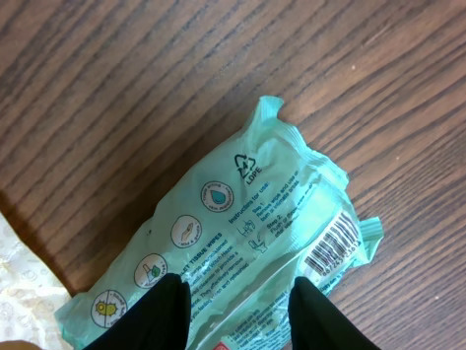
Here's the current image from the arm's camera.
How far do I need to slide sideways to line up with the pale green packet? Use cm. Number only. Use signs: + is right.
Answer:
0.7
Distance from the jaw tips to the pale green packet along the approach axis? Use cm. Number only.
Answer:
2.3
